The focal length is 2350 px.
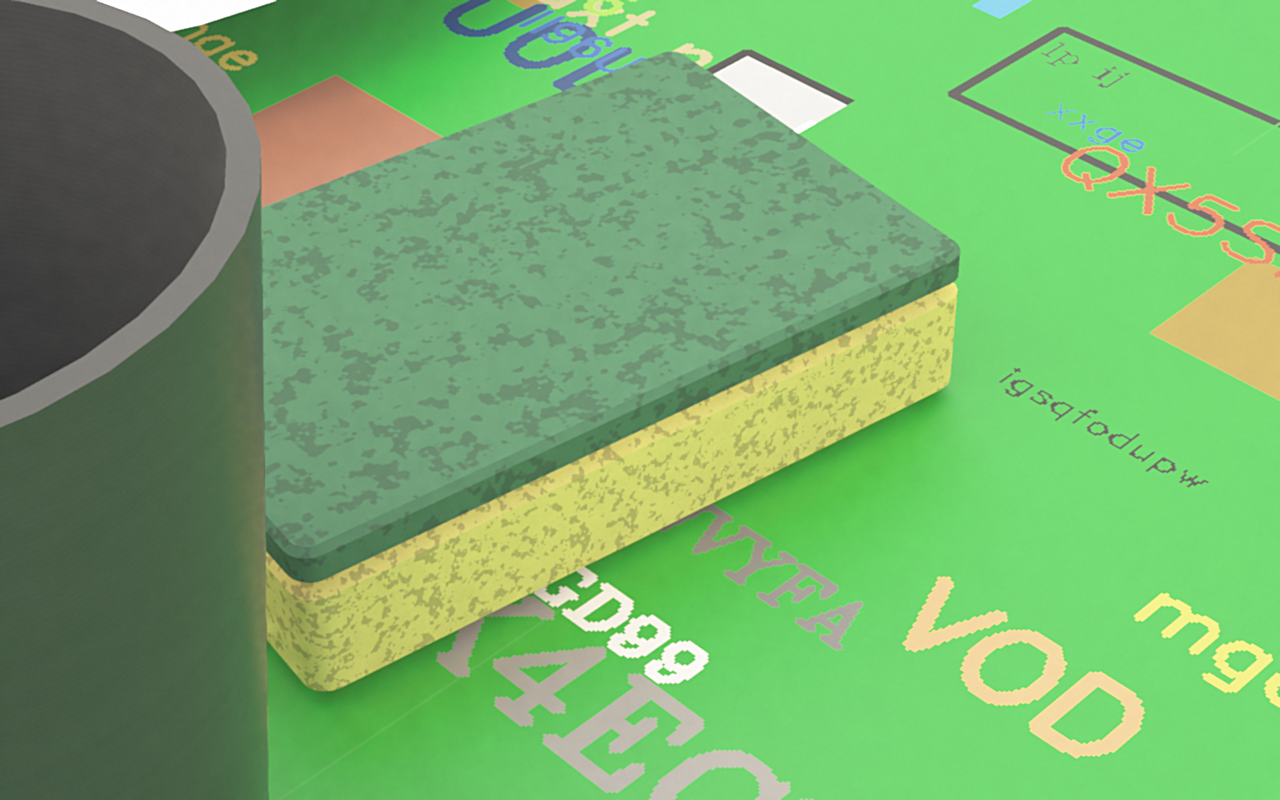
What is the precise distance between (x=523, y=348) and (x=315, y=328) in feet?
0.094

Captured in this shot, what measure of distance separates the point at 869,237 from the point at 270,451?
91 mm

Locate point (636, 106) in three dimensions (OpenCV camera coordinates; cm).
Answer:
(-0.1, -4.5, 36.0)

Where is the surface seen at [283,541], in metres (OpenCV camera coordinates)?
(-0.043, 0.017, 0.285)

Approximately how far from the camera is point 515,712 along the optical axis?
0.975 feet

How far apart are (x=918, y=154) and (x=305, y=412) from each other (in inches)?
5.33

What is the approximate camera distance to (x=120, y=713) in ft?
0.676

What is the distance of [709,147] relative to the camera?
1.150ft

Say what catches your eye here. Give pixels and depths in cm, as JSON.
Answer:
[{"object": "sponge", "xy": [564, 349], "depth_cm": 31.3}]

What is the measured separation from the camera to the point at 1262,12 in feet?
1.410

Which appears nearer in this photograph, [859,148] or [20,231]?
[20,231]

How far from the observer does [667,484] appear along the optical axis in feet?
1.039

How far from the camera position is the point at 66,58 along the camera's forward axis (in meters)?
0.228

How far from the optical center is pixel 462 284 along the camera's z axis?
0.325m

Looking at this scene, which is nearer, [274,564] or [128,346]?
[128,346]

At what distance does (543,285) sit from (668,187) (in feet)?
0.097

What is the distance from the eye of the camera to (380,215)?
338 millimetres

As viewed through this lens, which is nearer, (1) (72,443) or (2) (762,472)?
(1) (72,443)
